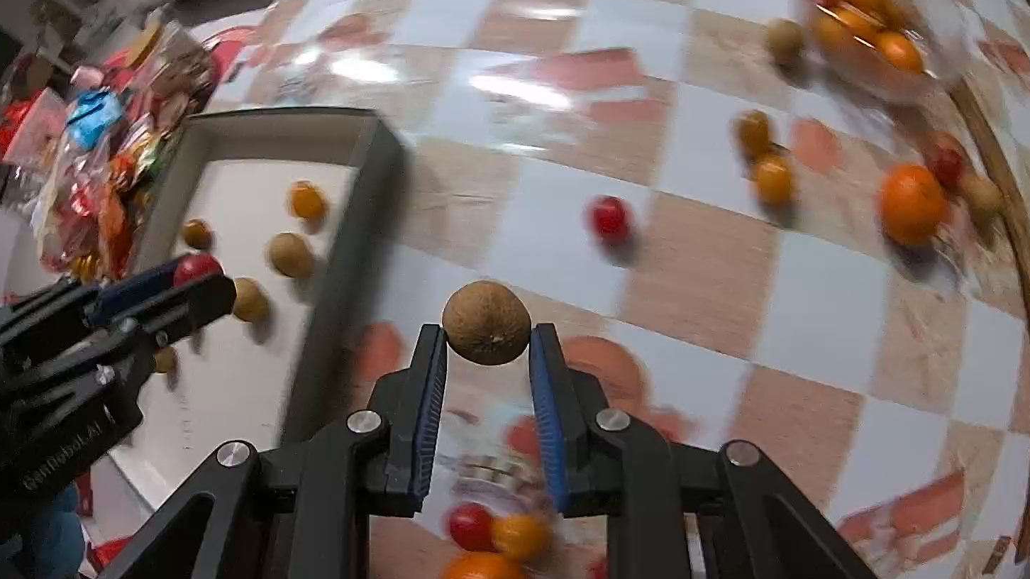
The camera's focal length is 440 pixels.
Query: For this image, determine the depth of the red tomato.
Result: Approximately 179 millimeters.
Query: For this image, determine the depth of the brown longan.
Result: Approximately 117 millimeters.
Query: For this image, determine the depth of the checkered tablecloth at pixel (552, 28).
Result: Approximately 240 millimeters.
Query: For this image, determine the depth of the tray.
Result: Approximately 208 millimeters.
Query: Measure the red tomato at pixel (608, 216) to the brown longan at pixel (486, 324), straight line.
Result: Approximately 86 millimeters.
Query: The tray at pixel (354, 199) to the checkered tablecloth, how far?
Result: Approximately 152 millimeters.
